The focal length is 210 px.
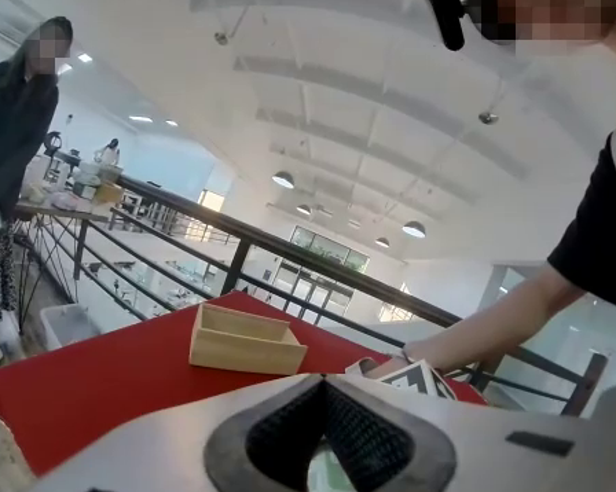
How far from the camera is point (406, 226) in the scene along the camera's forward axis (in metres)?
4.060

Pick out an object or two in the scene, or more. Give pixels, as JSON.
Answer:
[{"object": "person", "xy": [8, 139]}]

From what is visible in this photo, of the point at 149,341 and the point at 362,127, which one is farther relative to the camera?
the point at 362,127

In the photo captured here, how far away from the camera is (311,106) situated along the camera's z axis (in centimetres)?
387.8

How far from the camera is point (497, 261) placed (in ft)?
9.063

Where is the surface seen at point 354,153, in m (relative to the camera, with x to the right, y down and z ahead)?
(1.059, -2.206, 4.684)

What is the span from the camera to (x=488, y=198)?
350.2cm

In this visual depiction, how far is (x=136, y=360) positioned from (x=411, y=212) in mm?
6537

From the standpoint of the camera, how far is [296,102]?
12.858ft

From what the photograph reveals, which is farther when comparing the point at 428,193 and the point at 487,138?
the point at 428,193

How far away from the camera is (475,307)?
3.058 meters

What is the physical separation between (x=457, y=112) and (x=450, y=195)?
7.744 feet

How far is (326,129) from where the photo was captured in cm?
448.6

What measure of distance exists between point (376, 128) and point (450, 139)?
1.397m

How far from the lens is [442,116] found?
2625mm

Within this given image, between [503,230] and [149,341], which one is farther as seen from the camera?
[503,230]

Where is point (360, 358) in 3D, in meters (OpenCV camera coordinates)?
(0.191, 0.405, 0.671)

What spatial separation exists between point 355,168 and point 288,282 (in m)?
4.856
